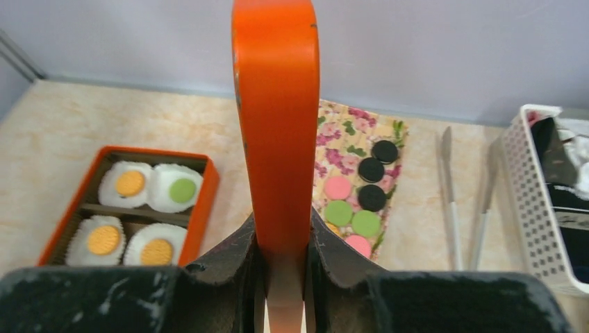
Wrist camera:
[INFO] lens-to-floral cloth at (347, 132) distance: 58.1 cm
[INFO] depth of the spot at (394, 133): 57.4 cm
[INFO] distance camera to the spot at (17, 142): 59.3 cm
